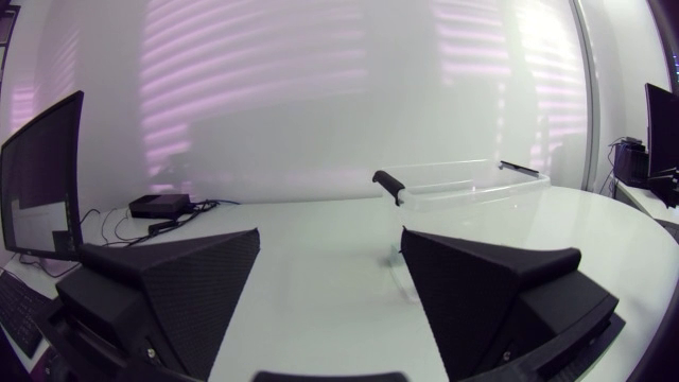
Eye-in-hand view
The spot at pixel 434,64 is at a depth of 28 in.
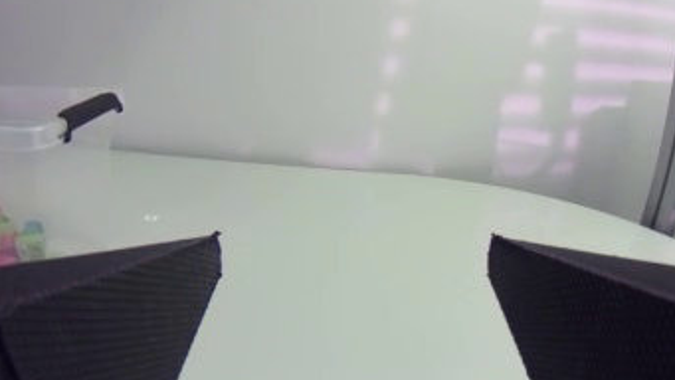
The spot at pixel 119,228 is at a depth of 21 in.
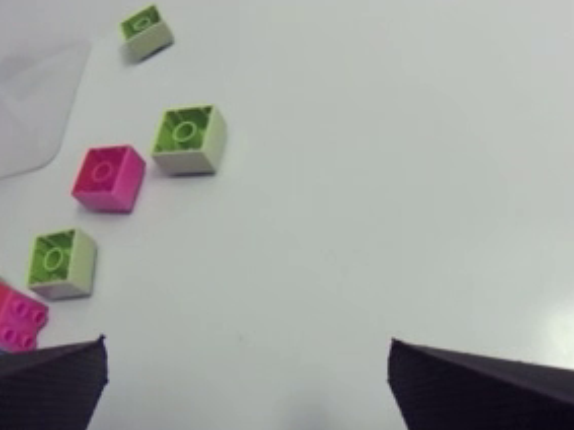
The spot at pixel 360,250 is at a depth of 8 in.
